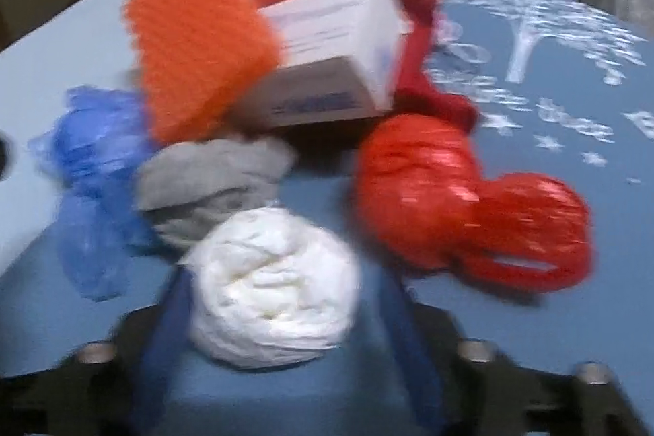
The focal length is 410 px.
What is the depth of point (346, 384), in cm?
11.8
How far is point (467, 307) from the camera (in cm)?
13.1
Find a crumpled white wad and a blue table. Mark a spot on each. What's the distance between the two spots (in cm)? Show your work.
Crumpled white wad: at (276, 300), depth ≈ 11.2 cm
Blue table: at (622, 112), depth ≈ 18.9 cm
Difference in the image plane ≈ 22.1 cm
Depth difference = 18.9 − 11.2 = 7.7 cm
Distance = √(difference in the image plane² + depth difference²) = √(22.1² + 7.7²) = 23.4 cm
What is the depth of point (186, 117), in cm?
15.2
